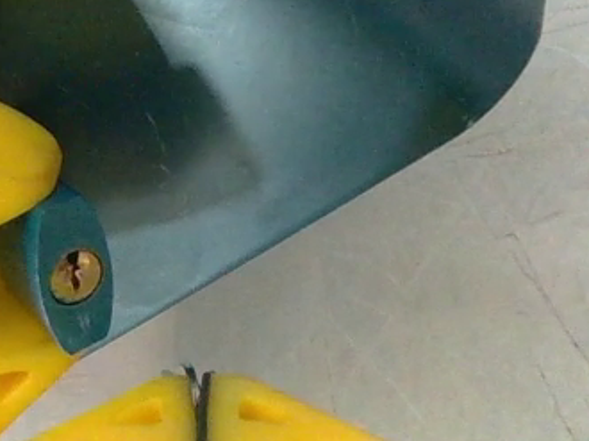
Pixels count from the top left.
Prompt: How big is the depth gap between the spot at pixel (273, 347) and the spot at pixel (315, 141)? Answer in a sentence.
Response: The additional distance from the camera to the spot at pixel (273, 347), beyond the spot at pixel (315, 141), is 4.2 inches.

Prompt: Please compute the straight-line distance between the spot at pixel (273, 347) and the spot at pixel (397, 47). Answer in a sentence.
Response: The distance separating the spot at pixel (273, 347) and the spot at pixel (397, 47) is roughly 5.1 inches.

Prompt: Tell me the distance from the camera to the spot at pixel (45, 440). Answer in a sentence.
Response: Looking through the camera, the spot at pixel (45, 440) is about 2.9 inches away.

Prompt: Of the spot at pixel (397, 47) and the spot at pixel (341, 302), is the latter farther from the camera? (Y/N)
Response: Y.

